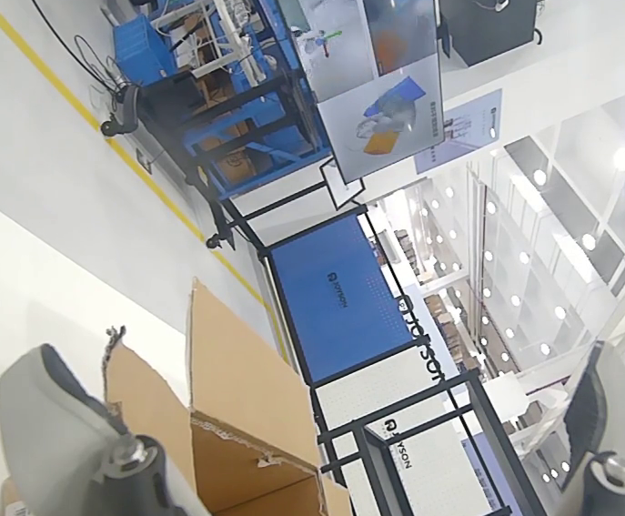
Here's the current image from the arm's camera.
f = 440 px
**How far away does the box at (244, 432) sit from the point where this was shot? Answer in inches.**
15.3

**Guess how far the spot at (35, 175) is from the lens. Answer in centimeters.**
176.8

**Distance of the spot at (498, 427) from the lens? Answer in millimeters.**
983

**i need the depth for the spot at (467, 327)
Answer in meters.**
7.574

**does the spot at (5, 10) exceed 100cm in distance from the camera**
Yes.

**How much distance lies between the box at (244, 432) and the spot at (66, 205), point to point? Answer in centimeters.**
175.5

